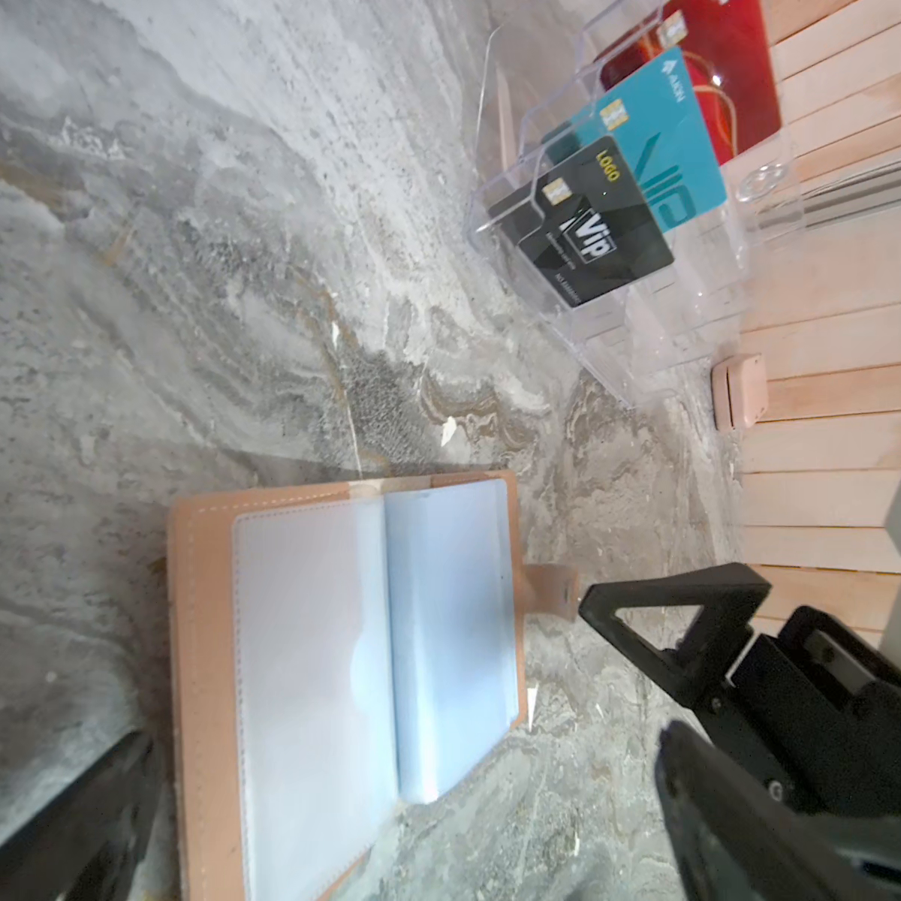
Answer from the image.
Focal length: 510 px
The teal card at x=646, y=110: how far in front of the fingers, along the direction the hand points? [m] about 0.173 metres
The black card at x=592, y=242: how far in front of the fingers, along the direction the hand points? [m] about 0.187 metres
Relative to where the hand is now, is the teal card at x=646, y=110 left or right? right
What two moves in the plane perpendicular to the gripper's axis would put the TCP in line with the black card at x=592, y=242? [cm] right: 8.5 centimetres, then up: 6.8 centimetres
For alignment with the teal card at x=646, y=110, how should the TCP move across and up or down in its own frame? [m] right: 0.094 metres, then up: 0.114 metres
